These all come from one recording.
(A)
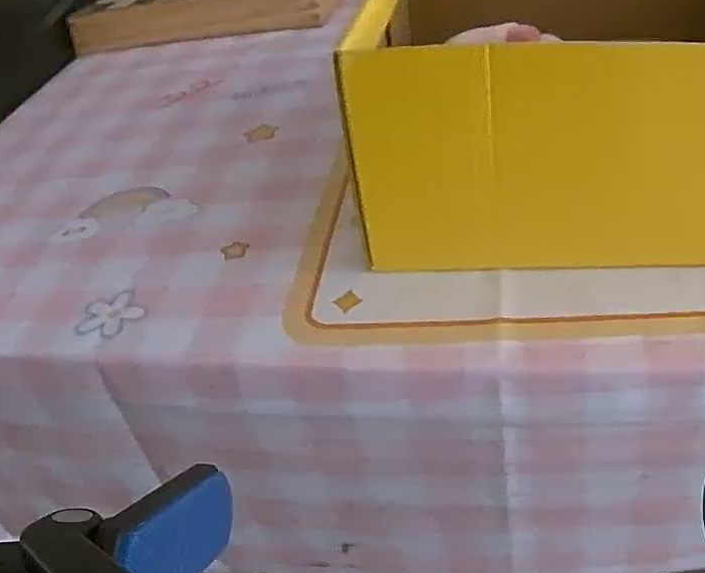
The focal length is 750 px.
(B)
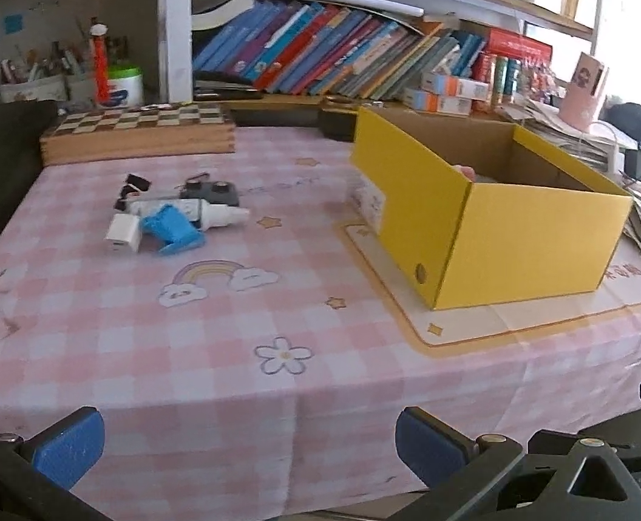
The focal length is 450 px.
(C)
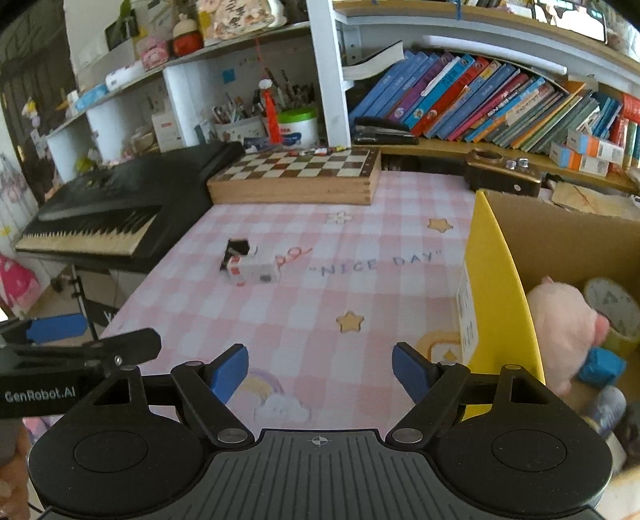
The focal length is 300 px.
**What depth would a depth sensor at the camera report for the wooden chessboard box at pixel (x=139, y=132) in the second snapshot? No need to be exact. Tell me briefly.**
About 58 centimetres.

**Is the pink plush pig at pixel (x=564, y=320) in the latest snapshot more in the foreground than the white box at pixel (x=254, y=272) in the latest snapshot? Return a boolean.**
True

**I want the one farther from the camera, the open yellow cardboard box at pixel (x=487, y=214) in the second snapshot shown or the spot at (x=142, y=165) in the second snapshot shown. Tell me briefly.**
It would be the spot at (x=142, y=165) in the second snapshot shown.

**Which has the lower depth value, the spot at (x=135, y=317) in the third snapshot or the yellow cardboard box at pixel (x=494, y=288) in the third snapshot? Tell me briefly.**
the yellow cardboard box at pixel (x=494, y=288) in the third snapshot

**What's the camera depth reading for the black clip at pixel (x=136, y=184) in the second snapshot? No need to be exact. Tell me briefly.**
The depth is 44 centimetres.

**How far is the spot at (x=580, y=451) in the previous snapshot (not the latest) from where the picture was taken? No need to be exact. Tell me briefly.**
The camera is 8 centimetres from the spot at (x=580, y=451) in the previous snapshot (not the latest).

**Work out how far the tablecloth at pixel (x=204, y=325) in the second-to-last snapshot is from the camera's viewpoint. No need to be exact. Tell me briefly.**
Somewhere near 32 centimetres.

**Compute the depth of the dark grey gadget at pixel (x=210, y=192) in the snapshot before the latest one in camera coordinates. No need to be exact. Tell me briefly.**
Estimated at 44 centimetres.

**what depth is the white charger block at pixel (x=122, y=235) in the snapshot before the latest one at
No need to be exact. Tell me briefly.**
That's 37 centimetres.

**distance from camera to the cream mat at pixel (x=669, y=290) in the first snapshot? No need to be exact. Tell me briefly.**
It's roughly 33 centimetres from the lens.

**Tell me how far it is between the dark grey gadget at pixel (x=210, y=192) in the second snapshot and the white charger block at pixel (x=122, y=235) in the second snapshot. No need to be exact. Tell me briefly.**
~10 centimetres

